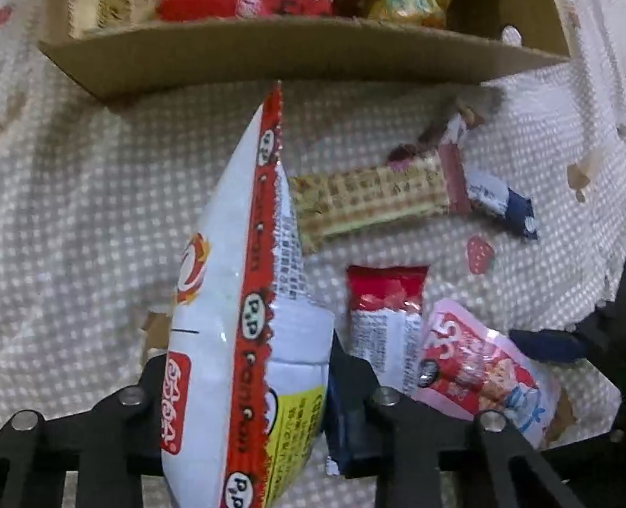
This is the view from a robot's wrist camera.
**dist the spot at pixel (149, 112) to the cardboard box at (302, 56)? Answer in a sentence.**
The spot at pixel (149, 112) and the cardboard box at (302, 56) sit about 8.4 centimetres from each other.

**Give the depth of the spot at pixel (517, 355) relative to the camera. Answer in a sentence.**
Looking through the camera, the spot at pixel (517, 355) is about 18.6 centimetres away.

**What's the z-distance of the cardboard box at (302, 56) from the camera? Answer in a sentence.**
The distance from the camera to the cardboard box at (302, 56) is 15.4 centimetres.

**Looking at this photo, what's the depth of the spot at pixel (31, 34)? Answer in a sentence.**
The spot at pixel (31, 34) lies at roughly 15.5 centimetres from the camera.

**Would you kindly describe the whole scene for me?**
Several packaged snacks lie on a checked cloth, with an open cardboard box holding more packages at the top of the view. Black gripper parts reach in from the bottom, and a tall, mostly white packet with a red strip stands out in front.

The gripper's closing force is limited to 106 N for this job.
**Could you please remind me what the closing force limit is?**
106 N

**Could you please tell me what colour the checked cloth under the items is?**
The cloth is grey and white.

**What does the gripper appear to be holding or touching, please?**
A white and red snack packet

